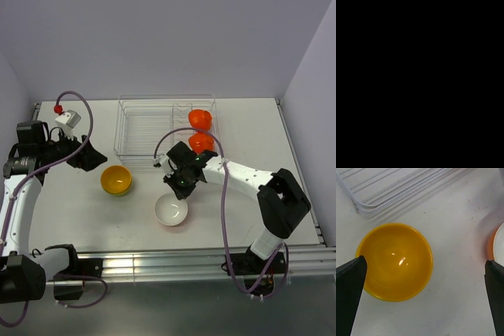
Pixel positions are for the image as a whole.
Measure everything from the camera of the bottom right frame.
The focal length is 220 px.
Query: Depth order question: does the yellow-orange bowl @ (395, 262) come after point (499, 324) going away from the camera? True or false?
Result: True
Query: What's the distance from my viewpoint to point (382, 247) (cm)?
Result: Roughly 34.0 centimeters
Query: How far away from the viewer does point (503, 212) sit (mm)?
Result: Roughly 473 millimeters
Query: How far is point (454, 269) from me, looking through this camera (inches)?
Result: Roughly 16.4 inches
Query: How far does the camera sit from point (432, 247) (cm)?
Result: Roughly 41.0 centimeters
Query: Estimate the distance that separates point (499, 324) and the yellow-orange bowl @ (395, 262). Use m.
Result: Roughly 0.252 meters
